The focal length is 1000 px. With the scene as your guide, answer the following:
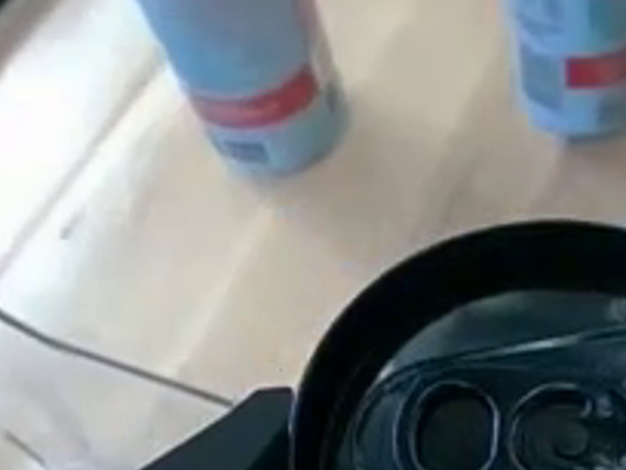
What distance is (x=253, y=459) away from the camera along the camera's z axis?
87mm

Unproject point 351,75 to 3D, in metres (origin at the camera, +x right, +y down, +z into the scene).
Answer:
(0.018, -0.066, 0.422)

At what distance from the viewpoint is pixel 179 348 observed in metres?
0.369

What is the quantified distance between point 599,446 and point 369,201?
0.971 ft

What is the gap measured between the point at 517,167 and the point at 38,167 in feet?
0.651

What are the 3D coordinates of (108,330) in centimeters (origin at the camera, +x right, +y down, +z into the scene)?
(-7.3, 3.5, 38.2)

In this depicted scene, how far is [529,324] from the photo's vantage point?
10.1cm

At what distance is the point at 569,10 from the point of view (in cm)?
31.7

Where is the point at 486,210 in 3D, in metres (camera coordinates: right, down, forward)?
(0.065, -0.009, 0.367)

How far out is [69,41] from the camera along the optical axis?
0.475 metres

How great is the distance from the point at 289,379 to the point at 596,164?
0.455ft

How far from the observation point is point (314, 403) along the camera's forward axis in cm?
9.7

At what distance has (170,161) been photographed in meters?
0.420

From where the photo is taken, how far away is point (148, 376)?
0.367 metres

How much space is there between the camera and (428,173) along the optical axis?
38.3 cm

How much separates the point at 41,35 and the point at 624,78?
27.1 centimetres

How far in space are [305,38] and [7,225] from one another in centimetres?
14.9
